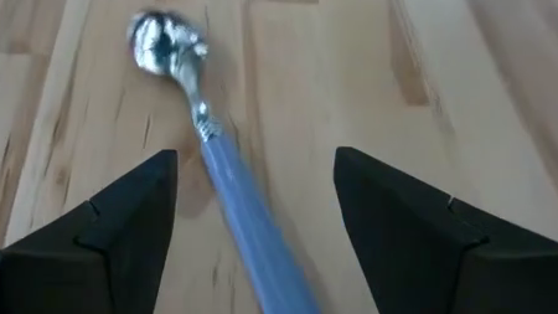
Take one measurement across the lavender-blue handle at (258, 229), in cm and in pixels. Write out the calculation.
Real span ~ 1.5 cm
Edge pixels: (236, 239), (274, 223)
Apparent span = sqrt((274 - 236)**2 + (239 - 223)**2) = 41 px
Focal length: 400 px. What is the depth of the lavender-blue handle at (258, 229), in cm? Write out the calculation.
Depth = focal length * real span / apparent span = 400 * 1.5 / 41 = 14.6 cm
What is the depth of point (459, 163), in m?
0.172
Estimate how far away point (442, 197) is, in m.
0.076
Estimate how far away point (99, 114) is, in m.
0.169
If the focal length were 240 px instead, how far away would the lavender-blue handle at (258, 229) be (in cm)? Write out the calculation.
Depth = focal length * real span / apparent span = 240 * 1.5 / 41 = 8.8 cm
